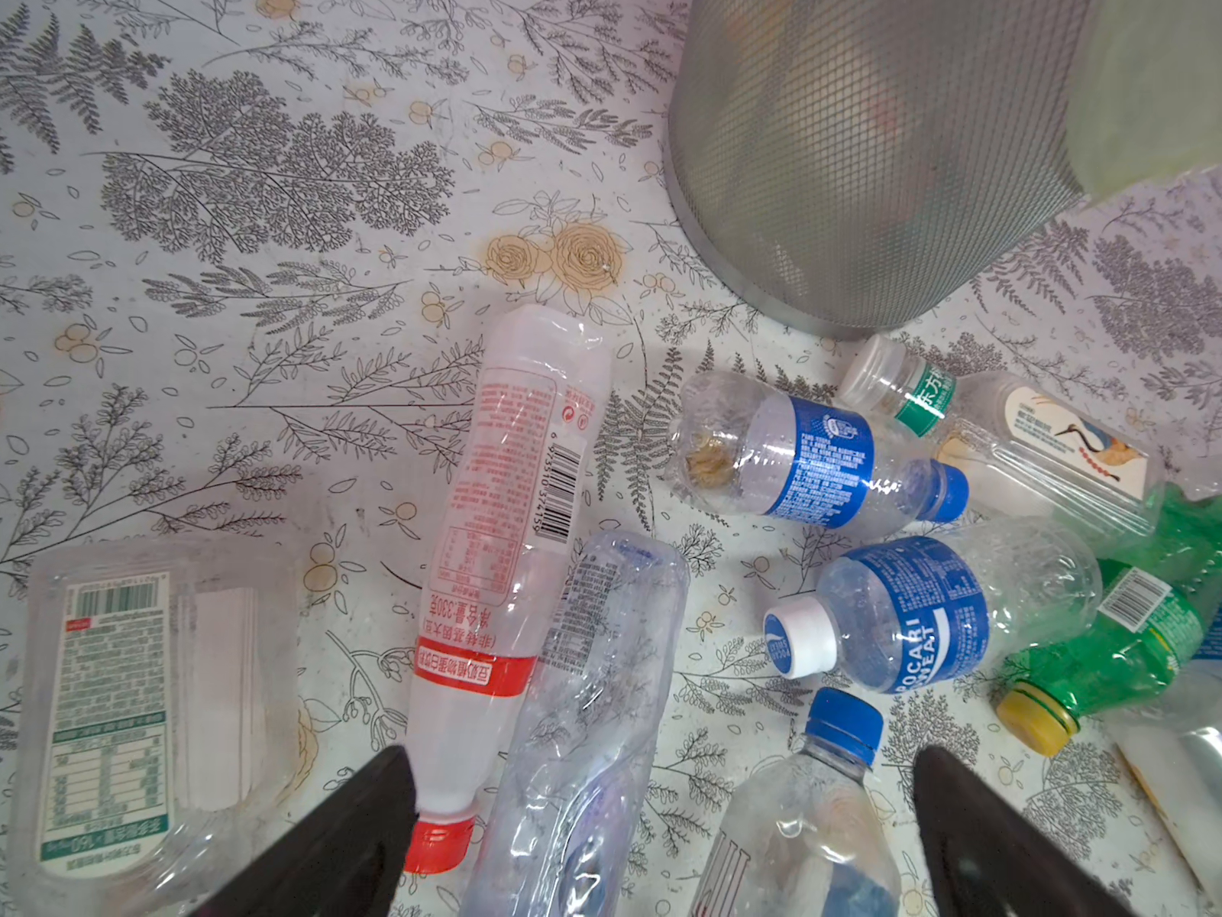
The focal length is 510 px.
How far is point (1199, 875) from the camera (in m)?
0.290
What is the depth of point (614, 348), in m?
0.285
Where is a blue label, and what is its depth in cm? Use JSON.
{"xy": [926, 575], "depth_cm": 22.6}
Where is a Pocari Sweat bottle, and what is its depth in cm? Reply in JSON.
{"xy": [773, 453], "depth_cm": 22.5}
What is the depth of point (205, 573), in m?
0.212
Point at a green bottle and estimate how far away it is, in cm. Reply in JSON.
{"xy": [1170, 581], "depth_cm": 26.1}
